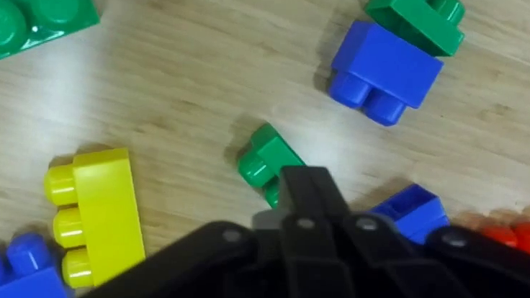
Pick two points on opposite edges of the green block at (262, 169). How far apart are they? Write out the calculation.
True size ≈ 3.9 cm
Edges: (248, 184), (288, 144)
Apparent size = √((288 - 248)² + (184 - 144)²) = 57 px
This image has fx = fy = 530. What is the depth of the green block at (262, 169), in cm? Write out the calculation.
Depth = focal length × true size / apparent size = 530 × 3.9 / 57 = 36.3 cm
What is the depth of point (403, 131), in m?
0.411
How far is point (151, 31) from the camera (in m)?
0.358
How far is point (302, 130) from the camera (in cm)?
39.6
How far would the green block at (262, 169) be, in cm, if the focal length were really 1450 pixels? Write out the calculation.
Depth = focal length × true size / apparent size = 1450 × 3.9 / 57 = 99.2 cm
